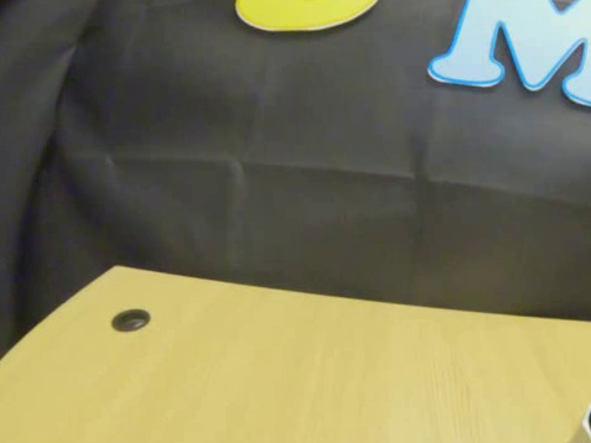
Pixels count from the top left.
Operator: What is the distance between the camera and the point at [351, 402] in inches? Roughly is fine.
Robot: 15 inches
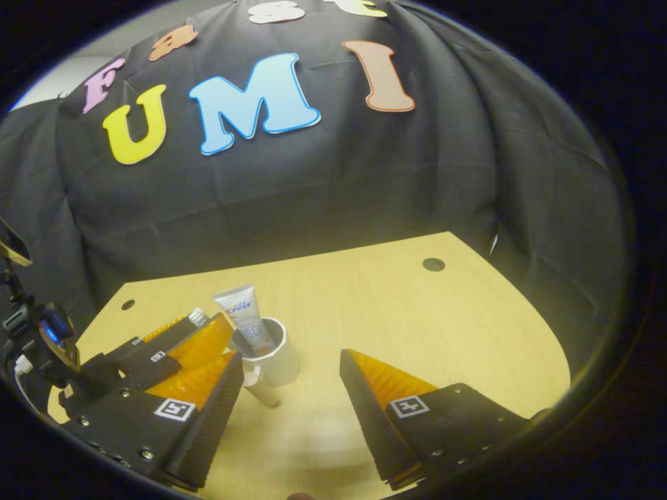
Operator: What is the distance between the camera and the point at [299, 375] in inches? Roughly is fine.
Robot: 10 inches
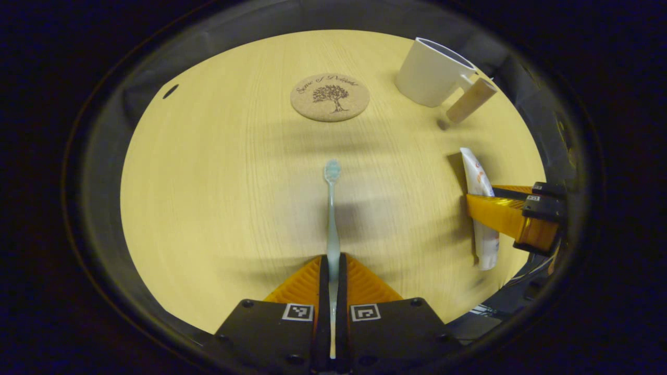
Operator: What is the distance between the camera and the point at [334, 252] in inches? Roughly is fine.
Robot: 5 inches
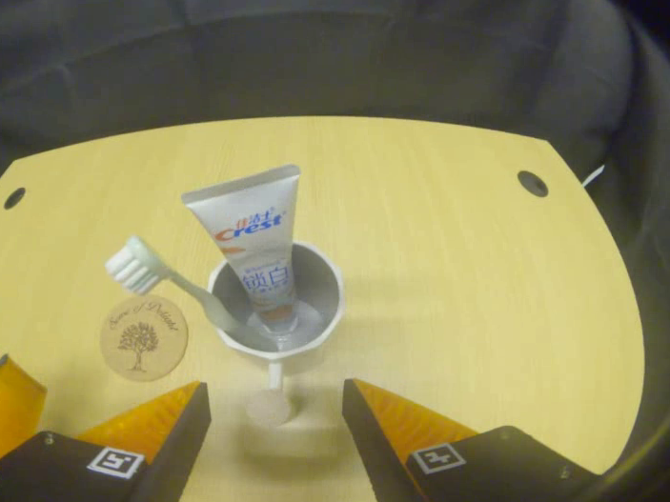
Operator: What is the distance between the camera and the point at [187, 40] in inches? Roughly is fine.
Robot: 13 inches
